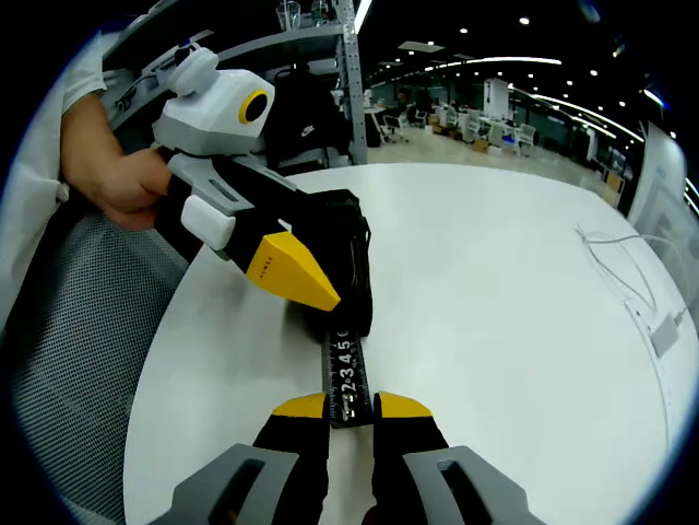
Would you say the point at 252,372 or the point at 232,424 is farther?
the point at 252,372

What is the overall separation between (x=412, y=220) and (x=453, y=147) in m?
4.040

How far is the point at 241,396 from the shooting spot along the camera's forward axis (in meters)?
0.137

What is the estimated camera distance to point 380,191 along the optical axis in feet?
1.149

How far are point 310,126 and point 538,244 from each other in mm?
925

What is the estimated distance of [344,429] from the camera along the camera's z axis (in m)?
0.117

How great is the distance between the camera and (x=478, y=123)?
2.972 m

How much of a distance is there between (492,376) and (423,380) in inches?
1.98

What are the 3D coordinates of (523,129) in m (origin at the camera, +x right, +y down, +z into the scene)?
(3.205, -2.782, 2.768)

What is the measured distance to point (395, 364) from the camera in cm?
14.5

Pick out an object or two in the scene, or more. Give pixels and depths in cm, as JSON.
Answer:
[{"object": "blade", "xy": [346, 369], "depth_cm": 12.5}]

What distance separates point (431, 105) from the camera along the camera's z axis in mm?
3942

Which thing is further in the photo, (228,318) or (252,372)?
(228,318)

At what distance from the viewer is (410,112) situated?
4.037 m

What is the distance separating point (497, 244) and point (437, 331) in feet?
0.471

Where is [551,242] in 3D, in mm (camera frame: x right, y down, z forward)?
(265, -48, 223)

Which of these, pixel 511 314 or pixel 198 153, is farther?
pixel 511 314

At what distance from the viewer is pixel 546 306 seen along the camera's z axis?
15.9cm
